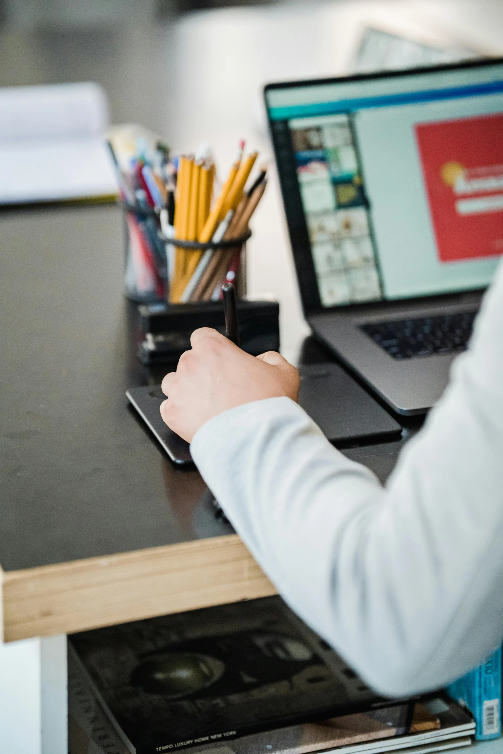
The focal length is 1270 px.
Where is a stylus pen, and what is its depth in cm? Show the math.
Location: (231, 312)
Opposite edges: (227, 283), (236, 345)
Span in the image = sqrt((236 - 227)**2 + (345 - 283)**2) = 63 px
Actual span ~ 5.2 cm
Distance from the camera = focal length * actual span / span in the image = 1270 * 5.2 / 63 = 104.8 cm
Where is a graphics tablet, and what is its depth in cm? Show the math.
Location: (316, 399)
Opposite edges: (142, 418), (381, 408)
Span in the image = sqrt((381 - 142)**2 + (418 - 408)**2) = 239 px
Actual span ~ 20.8 cm
Distance from the camera = focal length * actual span / span in the image = 1270 * 20.8 / 239 = 110.5 cm
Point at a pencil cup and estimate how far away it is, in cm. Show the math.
Location: (144, 255)
Opposite edges: (139, 204), (149, 303)
Span in the image = sqrt((149 - 139)**2 + (303 - 204)**2) = 100 px
Actual span ~ 10.8 cm
Distance from the camera = focal length * actual span / span in the image = 1270 * 10.8 / 100 = 137.2 cm
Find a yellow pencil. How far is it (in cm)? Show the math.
Location: (182, 219)
Opposite edges: (174, 301), (186, 158)
Span in the image = sqrt((186 - 174)**2 + (301 - 158)**2) = 144 px
Actual span ~ 14.2 cm
Distance from the camera = focal length * actual span / span in the image = 1270 * 14.2 / 144 = 125.2 cm
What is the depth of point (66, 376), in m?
1.199
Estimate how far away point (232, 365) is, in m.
1.004
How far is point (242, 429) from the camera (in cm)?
94.3
